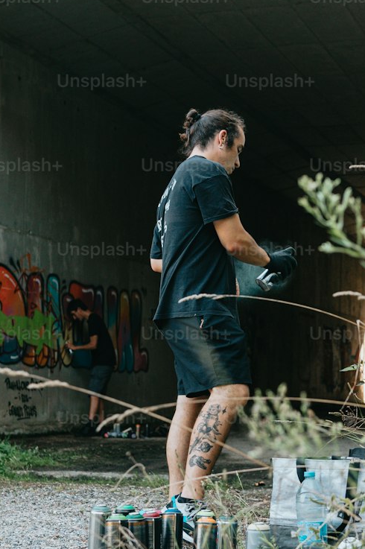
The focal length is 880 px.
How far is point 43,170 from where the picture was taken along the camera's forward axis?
11749 millimetres

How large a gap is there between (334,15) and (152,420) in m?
7.02

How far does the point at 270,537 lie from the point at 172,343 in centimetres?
128

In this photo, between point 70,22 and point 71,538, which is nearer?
point 71,538

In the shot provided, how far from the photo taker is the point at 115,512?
315cm

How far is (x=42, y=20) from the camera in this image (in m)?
10.6

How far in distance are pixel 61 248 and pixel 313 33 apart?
4.43m

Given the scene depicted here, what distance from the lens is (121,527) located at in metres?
3.02

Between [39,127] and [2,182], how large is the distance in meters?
1.25

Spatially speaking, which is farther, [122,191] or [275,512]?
[122,191]

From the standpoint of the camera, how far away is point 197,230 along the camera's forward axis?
396 centimetres

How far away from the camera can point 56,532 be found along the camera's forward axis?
4095 millimetres

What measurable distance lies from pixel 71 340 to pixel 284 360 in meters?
9.97

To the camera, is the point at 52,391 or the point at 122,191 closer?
the point at 52,391

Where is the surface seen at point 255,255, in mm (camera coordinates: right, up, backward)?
(322, 85, -3863)

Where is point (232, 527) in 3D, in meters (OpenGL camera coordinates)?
(0.16, -0.83, -2.88)

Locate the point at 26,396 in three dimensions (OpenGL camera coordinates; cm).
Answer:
(-193, -151, -1104)

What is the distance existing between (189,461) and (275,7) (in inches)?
319

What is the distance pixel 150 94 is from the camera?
1364 cm

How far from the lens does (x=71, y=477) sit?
6.91 meters

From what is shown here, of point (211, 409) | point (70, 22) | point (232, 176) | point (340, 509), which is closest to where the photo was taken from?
point (340, 509)

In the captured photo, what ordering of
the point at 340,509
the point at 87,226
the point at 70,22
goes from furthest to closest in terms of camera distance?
the point at 87,226, the point at 70,22, the point at 340,509

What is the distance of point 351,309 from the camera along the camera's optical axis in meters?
26.8
